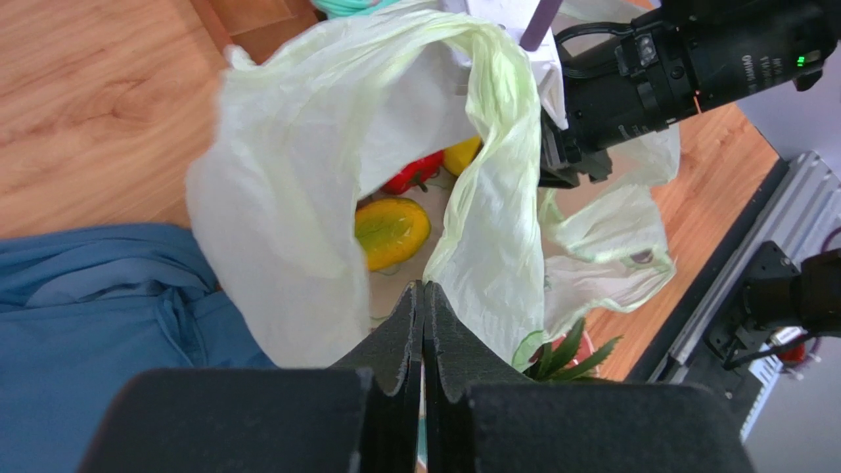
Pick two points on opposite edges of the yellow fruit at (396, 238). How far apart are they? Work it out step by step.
Physical size ≈ 6.1 cm
Endpoints: (381, 200), (405, 260)
Apparent size = √((405 − 381)² + (260 − 200)²) = 65 px
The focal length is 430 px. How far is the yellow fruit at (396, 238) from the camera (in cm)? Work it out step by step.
Depth = focal length × physical size / apparent size = 430 × 6.1 / 65 = 40.4 cm
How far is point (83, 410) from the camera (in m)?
0.287
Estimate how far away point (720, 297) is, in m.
0.548
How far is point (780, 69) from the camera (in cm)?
19.5
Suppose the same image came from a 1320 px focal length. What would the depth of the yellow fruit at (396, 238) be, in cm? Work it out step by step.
Depth = focal length × physical size / apparent size = 1320 × 6.1 / 65 = 123.9 cm
